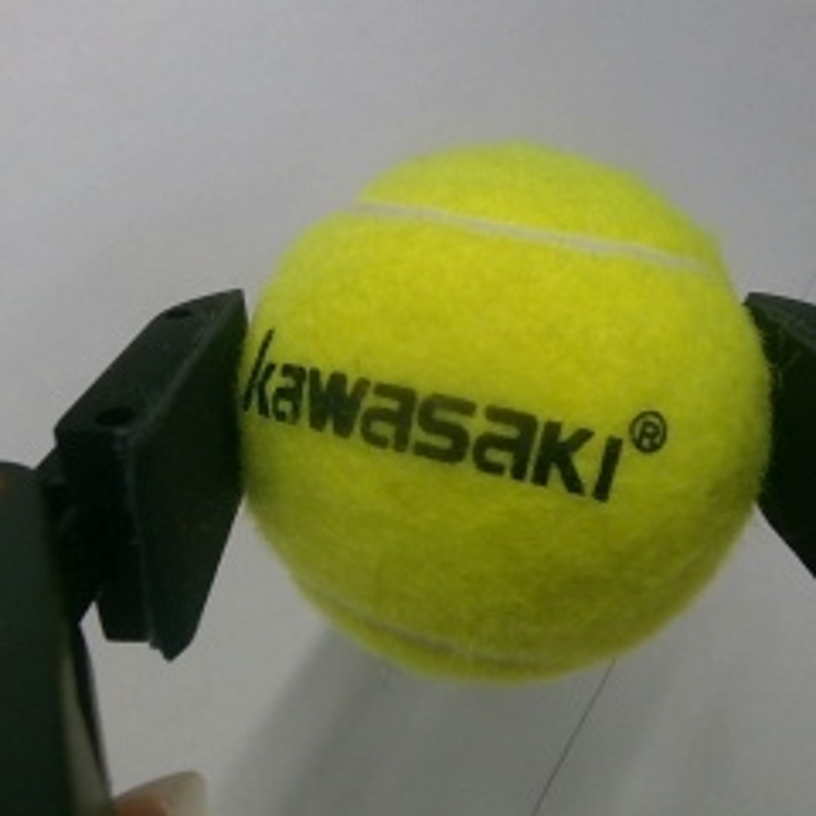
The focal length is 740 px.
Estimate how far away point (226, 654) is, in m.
0.155
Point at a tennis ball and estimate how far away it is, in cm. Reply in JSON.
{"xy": [508, 423], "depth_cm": 8.3}
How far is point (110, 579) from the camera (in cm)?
8.0
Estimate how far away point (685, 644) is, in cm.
16.4
